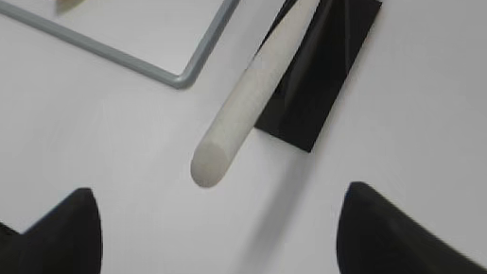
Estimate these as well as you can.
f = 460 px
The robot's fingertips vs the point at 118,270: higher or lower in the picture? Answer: Higher
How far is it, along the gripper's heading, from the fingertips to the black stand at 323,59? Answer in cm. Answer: About 27.2 centimetres
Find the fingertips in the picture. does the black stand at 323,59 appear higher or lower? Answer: Higher
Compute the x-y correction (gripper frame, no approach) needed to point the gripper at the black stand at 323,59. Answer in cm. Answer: 9.0 centimetres right and 3.6 centimetres down
